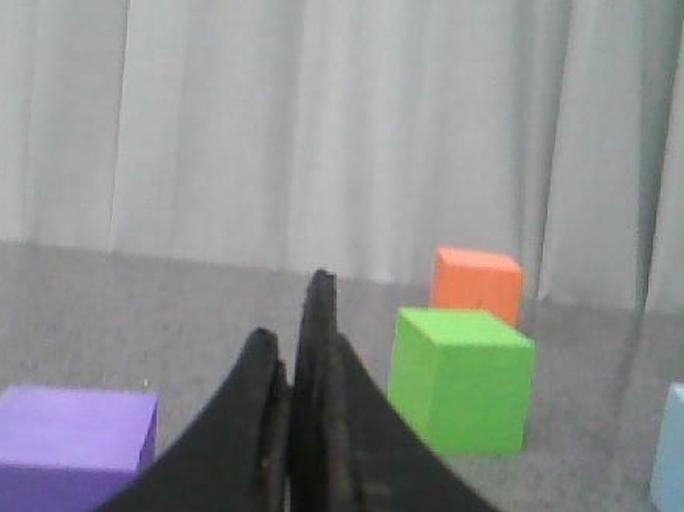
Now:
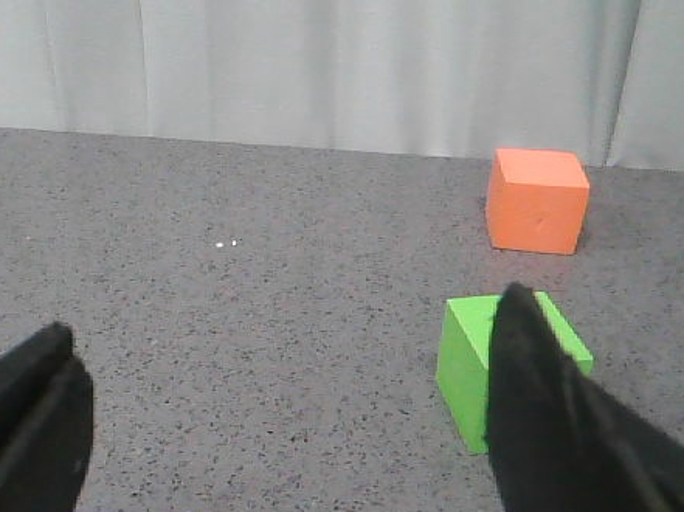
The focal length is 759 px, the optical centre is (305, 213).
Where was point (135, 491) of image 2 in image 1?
hidden
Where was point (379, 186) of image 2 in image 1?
hidden
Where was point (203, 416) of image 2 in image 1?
hidden
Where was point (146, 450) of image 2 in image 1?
hidden
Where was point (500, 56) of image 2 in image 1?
[437, 189]
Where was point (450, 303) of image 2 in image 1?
[401, 311]
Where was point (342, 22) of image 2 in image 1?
[299, 151]
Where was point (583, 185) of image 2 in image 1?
[517, 273]
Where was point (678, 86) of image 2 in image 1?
[593, 223]
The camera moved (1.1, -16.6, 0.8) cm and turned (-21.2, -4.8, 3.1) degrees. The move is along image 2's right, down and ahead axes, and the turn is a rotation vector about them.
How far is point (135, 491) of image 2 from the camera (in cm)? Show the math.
In image 1: hidden, so can't triangulate
Depth by eye ≈ 39.4 cm
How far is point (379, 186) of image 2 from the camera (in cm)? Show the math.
In image 1: hidden, so can't triangulate
Depth by eye ≈ 68.2 cm
